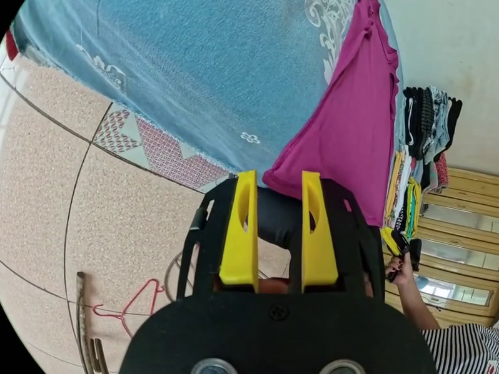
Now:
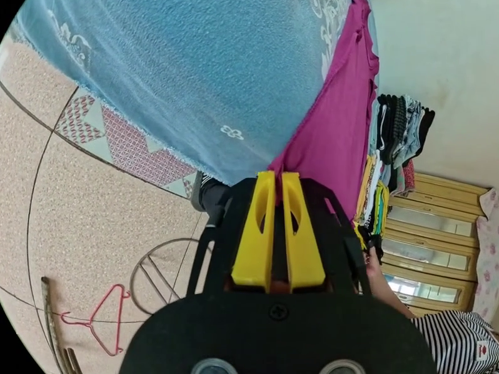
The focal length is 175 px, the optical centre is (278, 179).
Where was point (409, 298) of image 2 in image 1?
[443, 300]
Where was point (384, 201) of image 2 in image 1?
[417, 199]
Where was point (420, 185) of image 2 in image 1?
[454, 181]
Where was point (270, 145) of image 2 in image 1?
[282, 146]
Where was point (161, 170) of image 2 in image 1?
[195, 174]
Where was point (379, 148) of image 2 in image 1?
[408, 143]
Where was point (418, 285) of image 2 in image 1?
[452, 287]
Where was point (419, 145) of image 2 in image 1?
[449, 137]
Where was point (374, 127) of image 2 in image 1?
[402, 121]
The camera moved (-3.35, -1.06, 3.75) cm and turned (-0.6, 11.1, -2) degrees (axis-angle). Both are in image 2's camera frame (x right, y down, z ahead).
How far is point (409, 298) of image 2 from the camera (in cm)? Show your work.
In image 1: (443, 300)
Lens distortion: too large to triangulate
Depth by eye ≈ 187.5 cm
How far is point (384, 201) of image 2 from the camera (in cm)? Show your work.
In image 1: (417, 199)
Lens distortion: too large to triangulate
Depth by eye ≈ 155.7 cm
